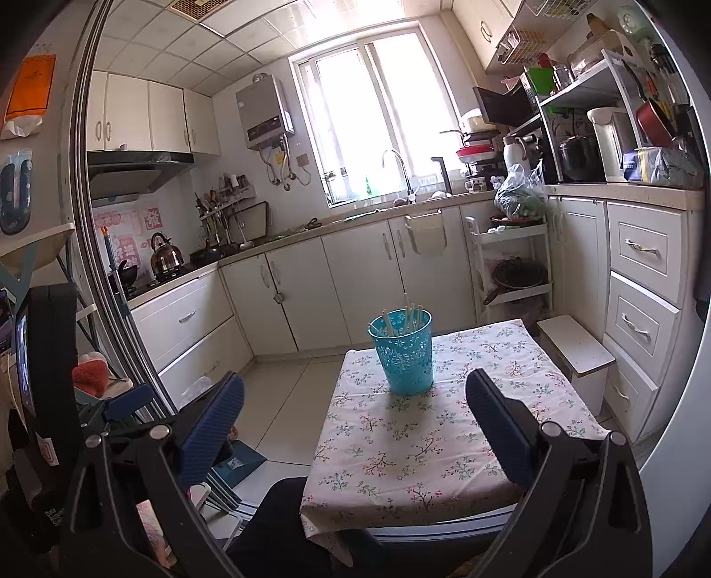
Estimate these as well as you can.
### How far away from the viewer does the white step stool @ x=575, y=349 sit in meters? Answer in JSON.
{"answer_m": 0.68}

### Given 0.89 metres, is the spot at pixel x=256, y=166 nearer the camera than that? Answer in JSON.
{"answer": false}

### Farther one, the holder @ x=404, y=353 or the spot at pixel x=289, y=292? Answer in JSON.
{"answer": "spot at pixel x=289, y=292"}

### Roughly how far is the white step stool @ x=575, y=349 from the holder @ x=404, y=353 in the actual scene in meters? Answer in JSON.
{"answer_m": 0.67}

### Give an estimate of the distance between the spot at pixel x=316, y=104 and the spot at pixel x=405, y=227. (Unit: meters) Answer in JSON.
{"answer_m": 1.32}

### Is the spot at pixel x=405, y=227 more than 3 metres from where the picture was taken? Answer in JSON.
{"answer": false}

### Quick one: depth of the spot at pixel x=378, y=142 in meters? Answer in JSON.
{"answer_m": 1.73}

